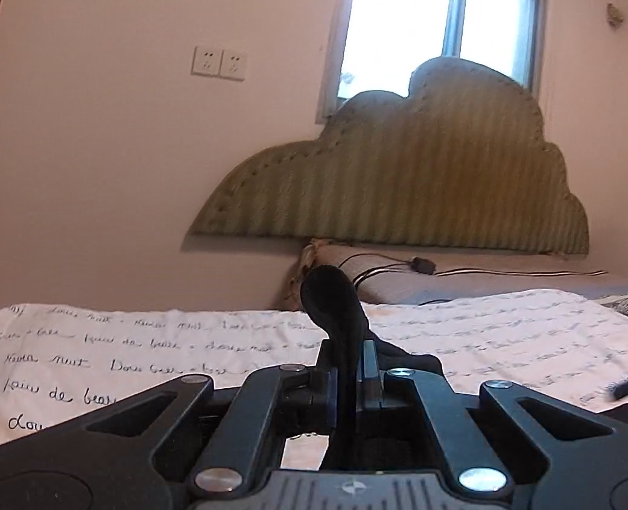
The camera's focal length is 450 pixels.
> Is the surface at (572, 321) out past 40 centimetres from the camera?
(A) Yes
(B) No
(A) Yes
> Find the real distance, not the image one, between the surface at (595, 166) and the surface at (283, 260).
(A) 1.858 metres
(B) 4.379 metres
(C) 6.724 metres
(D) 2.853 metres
(A) 1.858 metres
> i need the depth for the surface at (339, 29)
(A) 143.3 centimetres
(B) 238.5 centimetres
(A) 143.3 centimetres
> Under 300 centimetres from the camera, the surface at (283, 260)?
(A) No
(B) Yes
(B) Yes
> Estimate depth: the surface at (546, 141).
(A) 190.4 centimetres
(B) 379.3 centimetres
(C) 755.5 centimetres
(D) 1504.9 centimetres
(A) 190.4 centimetres
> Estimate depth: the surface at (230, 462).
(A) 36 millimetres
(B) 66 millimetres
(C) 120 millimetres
(B) 66 millimetres
